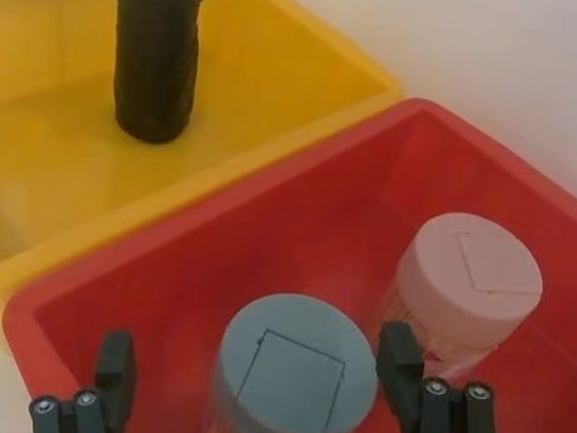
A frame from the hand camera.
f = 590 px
**In this picture, how far from the camera is pixel x=539, y=108? (Unit: centimetres)**
I'd estimate 35.6 cm.

**depth from camera for pixel x=60, y=255
(Unit: centimetres)**
Roughly 20.6 cm.

**How far away from the viewer does pixel x=24, y=263 sit? (Unit: centimetres)**
It's 20.1 cm away.

**Could you estimate how far pixel x=199, y=358 is from the camera? (Unit: centimetres)**
Somewhere near 26.6 cm.

**So is pixel x=73, y=325 further from the camera than 50 cm, would you say? (Y/N)**
N.

**Roughly how far is pixel x=24, y=263 from pixel x=60, y=255 in the actual scene? (Unit: centimetres)**
Close to 1.3 cm.

**Does the gap between the lens and pixel x=355, y=24 exceed 100 cm? (Y/N)**
N.

**I'd like the distance from the camera to pixel x=304, y=412. (Unit: centimetres)**
It's 16.8 cm away.

